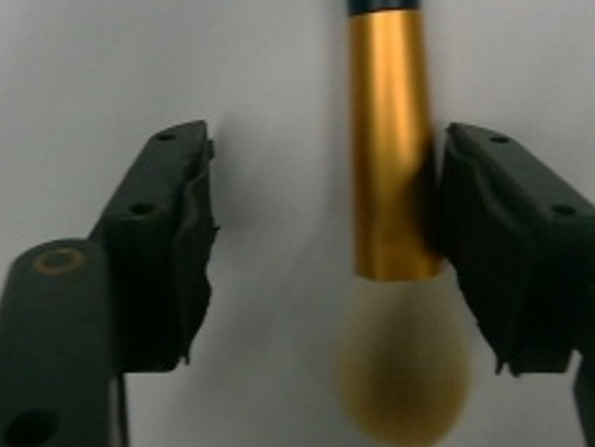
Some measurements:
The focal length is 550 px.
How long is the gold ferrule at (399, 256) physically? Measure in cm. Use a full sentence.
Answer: Lengthwise, the gold ferrule at (399, 256) comes in at around 4.4 cm.
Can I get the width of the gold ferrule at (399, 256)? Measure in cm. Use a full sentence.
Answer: The physical width of the gold ferrule at (399, 256) comes out to 1.3 cm.
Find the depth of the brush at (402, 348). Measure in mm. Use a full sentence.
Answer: In this image, the depth of the brush at (402, 348) is roughly 102 mm.
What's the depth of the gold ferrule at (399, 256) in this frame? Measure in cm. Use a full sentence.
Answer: Seen from the camera, the gold ferrule at (399, 256) lies at a depth of 9.4 cm.
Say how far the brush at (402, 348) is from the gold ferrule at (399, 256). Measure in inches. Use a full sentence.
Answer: In the real scene, the brush at (402, 348) and the gold ferrule at (399, 256) are separated by 0.8 in, point to point.
